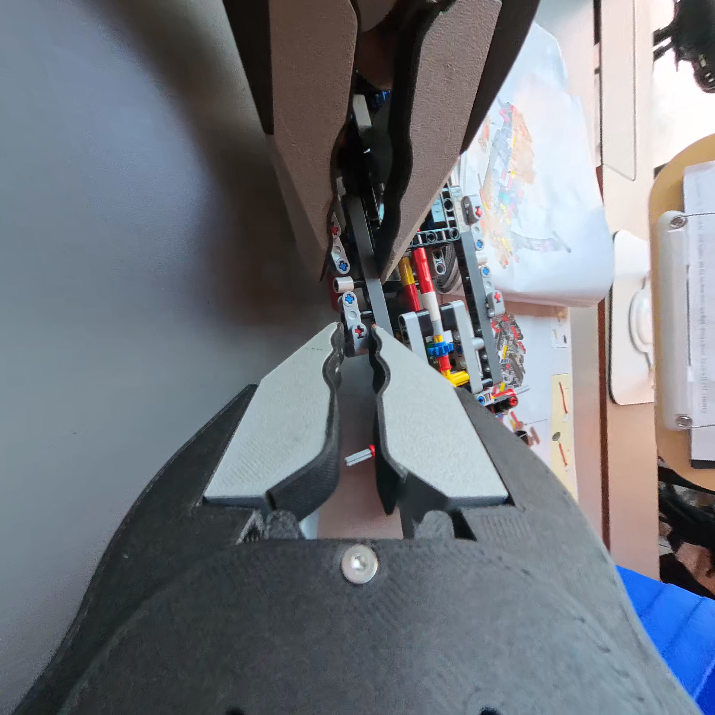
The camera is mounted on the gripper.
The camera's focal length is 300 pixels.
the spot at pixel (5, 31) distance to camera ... 12.1 cm
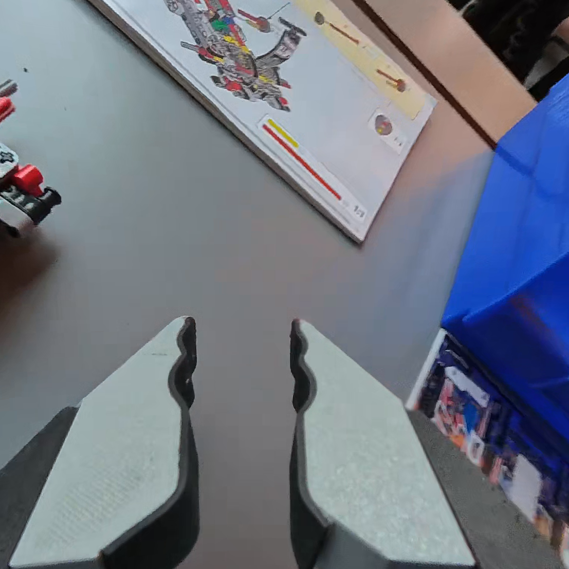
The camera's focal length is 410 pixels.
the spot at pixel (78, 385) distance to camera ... 14.5 cm
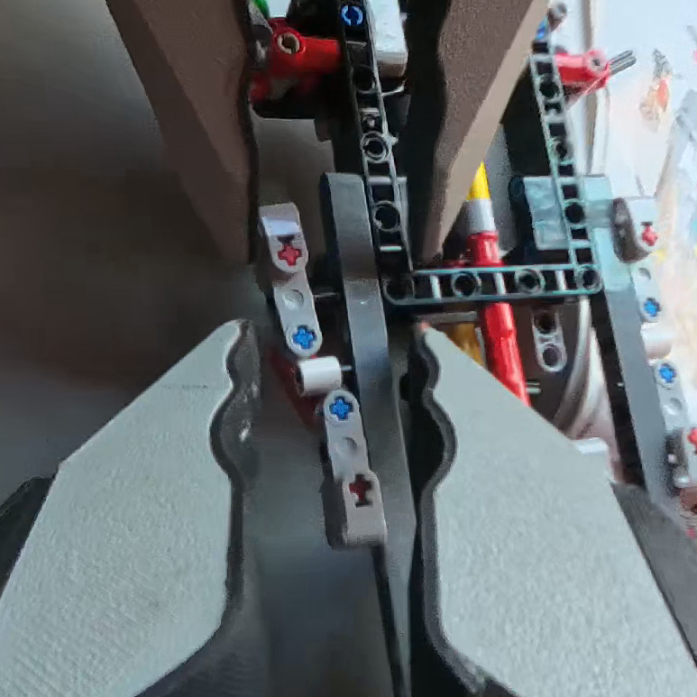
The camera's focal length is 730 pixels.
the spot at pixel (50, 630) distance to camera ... 7.1 cm
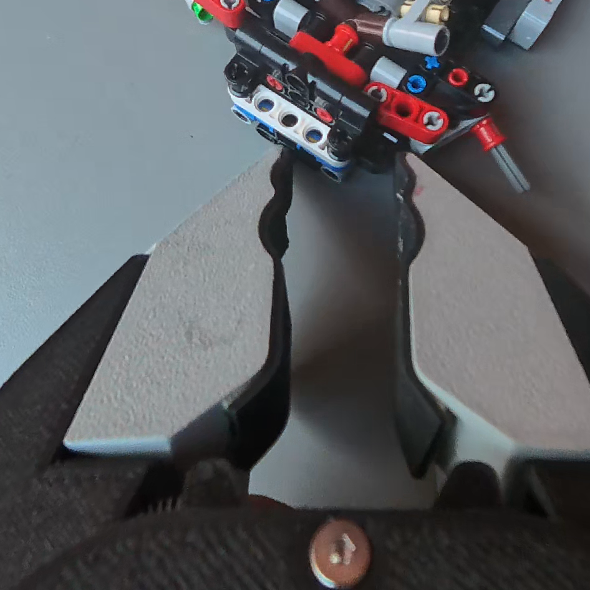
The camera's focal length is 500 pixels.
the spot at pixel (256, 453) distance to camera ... 8.2 cm
